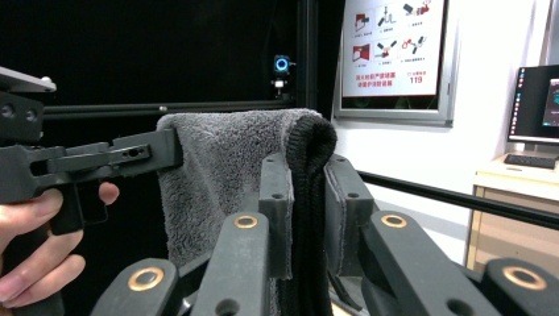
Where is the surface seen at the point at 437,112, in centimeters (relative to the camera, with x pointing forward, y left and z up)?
(124.8, -69.1, 19.8)

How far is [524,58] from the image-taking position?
1435mm

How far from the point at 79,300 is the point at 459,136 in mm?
1695

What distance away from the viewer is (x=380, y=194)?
5.115 feet

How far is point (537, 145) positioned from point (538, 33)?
0.58 metres

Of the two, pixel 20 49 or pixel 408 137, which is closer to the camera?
pixel 20 49

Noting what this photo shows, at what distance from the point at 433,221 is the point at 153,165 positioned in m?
1.46

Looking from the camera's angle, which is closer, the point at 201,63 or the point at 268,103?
the point at 201,63

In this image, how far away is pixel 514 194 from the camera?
1.09 m

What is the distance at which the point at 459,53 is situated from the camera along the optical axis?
114.9 centimetres

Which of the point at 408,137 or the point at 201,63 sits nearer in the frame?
the point at 201,63

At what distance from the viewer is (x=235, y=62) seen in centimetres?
130.2

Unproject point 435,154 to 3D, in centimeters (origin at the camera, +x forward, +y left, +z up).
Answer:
(129.5, -71.1, 1.3)

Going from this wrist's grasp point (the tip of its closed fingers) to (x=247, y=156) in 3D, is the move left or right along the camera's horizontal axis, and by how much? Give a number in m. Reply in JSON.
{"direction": "left", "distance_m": 0.022}

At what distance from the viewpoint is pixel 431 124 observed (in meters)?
1.29

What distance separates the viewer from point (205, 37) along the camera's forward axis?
1.18 metres

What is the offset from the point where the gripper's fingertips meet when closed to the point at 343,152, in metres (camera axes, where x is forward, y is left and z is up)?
(1.560, -0.366, 0.039)

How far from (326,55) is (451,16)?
1.749 feet

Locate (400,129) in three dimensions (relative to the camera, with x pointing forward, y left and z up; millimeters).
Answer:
(1400, -593, 137)

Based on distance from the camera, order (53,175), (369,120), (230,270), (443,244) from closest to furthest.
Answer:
(230,270) < (53,175) < (443,244) < (369,120)

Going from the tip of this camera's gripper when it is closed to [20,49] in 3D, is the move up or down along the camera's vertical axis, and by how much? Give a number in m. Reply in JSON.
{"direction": "up", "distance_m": 0.320}

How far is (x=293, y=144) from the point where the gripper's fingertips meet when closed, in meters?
0.04

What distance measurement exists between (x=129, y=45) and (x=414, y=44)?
1166 millimetres

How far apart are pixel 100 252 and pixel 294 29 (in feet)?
4.32

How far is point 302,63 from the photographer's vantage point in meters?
1.40

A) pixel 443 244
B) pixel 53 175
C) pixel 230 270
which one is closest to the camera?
pixel 230 270

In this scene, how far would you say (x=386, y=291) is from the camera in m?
0.06
